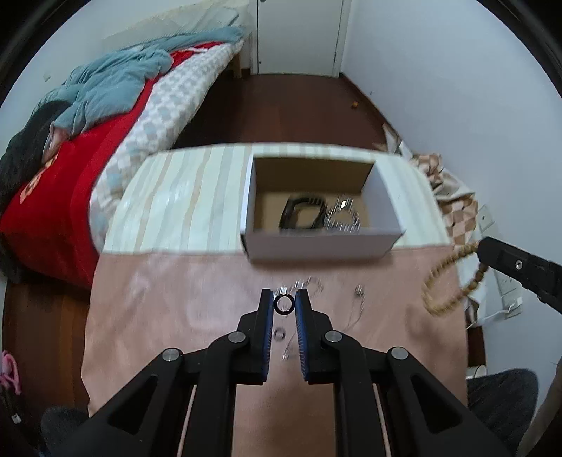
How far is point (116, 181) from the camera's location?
1.014ft

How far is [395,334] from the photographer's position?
0.734ft

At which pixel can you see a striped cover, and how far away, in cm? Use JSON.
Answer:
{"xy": [183, 200], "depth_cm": 31.0}

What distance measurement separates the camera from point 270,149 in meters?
0.377

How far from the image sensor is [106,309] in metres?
0.214

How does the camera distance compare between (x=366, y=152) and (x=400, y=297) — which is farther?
(x=366, y=152)

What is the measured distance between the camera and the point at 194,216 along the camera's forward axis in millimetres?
297

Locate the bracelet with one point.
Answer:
(446,281)

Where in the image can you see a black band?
[299, 214]

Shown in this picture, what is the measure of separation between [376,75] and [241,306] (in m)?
1.773

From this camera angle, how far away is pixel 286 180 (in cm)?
30.5

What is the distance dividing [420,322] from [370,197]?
0.194 metres

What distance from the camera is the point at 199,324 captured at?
0.223 m

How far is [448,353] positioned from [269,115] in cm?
146.5

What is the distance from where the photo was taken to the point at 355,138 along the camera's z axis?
116.7 cm

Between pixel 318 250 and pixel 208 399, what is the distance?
0.212 meters

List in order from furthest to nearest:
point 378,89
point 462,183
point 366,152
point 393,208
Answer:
point 378,89, point 462,183, point 366,152, point 393,208

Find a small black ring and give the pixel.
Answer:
[283, 304]

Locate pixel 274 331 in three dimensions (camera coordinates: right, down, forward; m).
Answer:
(-0.009, 0.104, 0.226)

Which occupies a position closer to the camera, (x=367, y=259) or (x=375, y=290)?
(x=375, y=290)

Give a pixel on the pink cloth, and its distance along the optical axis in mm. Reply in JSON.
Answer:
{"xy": [169, 316], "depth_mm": 224}

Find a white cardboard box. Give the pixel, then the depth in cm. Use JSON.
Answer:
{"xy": [318, 241], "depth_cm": 22.4}

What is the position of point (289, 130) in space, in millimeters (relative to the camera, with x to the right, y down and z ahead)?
(40, -640, 1161)
